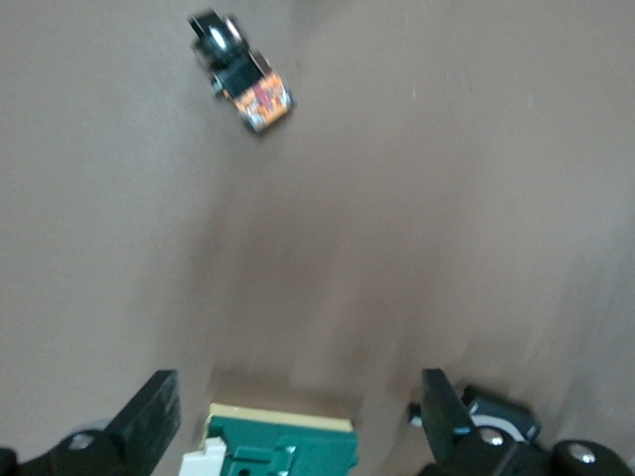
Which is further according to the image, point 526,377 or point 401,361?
point 526,377

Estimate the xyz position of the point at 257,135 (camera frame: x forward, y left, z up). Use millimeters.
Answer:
(294, 42, 73)

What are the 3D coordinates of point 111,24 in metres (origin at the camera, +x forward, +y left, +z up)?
(0.262, 0.131, 0.136)

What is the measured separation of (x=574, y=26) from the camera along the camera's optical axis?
0.330 meters

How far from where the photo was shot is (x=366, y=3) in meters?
0.292

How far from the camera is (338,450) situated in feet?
1.079

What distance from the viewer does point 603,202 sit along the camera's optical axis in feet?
1.220

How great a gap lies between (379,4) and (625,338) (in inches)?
15.70

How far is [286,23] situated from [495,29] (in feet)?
0.537

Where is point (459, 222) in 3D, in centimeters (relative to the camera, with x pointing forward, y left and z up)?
(34.4, -11.9, 1.3)

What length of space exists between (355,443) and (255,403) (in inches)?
3.39

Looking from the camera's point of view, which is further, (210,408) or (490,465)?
(210,408)

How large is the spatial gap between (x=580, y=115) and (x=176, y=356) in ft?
1.272

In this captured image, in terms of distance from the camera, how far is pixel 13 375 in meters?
0.293

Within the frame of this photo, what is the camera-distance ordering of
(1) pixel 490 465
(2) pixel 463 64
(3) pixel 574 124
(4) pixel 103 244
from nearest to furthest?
(1) pixel 490 465 → (4) pixel 103 244 → (2) pixel 463 64 → (3) pixel 574 124

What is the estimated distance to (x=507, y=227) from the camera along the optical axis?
13.98 inches

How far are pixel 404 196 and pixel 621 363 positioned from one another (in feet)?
1.003

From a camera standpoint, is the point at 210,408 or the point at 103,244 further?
the point at 210,408

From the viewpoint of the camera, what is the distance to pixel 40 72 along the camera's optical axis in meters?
0.259

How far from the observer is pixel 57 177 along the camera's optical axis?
0.273 metres

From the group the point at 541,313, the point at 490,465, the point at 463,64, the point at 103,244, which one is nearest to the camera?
the point at 490,465

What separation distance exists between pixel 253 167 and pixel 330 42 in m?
0.105

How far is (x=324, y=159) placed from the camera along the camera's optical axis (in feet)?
1.011
